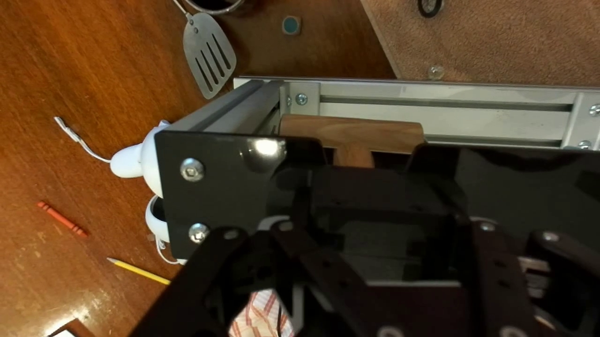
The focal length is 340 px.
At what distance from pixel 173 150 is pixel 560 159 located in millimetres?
197

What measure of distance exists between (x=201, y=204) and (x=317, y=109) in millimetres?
231

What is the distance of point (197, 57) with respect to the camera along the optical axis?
0.416m

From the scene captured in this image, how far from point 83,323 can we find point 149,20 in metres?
0.533

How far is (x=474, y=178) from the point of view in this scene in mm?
176

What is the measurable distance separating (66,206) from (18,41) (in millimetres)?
234

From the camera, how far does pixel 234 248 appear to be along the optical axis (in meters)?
0.108

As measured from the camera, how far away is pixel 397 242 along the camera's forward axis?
0.137 m

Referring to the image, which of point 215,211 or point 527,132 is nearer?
point 215,211

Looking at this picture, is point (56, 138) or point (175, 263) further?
point (175, 263)

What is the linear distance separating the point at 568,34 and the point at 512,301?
1.383 feet

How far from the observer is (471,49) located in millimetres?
391

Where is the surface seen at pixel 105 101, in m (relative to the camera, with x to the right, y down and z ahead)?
(-0.262, -0.091, 0.458)

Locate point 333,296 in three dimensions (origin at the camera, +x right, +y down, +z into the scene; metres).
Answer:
(0.007, 0.030, 0.082)

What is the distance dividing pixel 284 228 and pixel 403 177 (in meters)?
0.072

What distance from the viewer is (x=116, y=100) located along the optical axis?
1.496 feet

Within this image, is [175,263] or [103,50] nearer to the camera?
[103,50]

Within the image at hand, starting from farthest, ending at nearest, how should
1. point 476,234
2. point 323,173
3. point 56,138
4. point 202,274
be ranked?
point 56,138, point 323,173, point 476,234, point 202,274

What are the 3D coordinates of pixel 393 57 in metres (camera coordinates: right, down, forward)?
(0.107, -0.132, 0.404)

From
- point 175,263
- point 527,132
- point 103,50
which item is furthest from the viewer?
point 175,263

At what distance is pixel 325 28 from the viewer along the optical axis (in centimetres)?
40.2

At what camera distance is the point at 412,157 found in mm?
174

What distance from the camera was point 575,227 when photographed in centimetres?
18.1
